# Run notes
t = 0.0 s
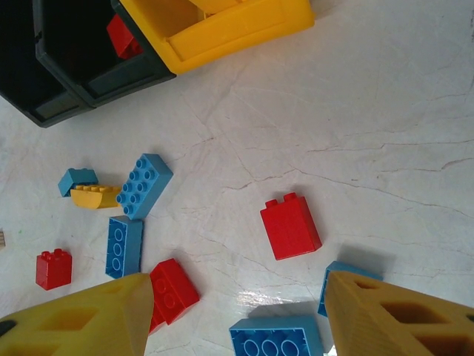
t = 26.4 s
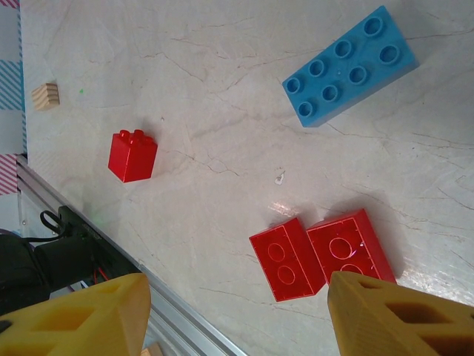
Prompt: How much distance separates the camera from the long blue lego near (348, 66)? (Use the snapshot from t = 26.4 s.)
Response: About 15.1cm from the camera.

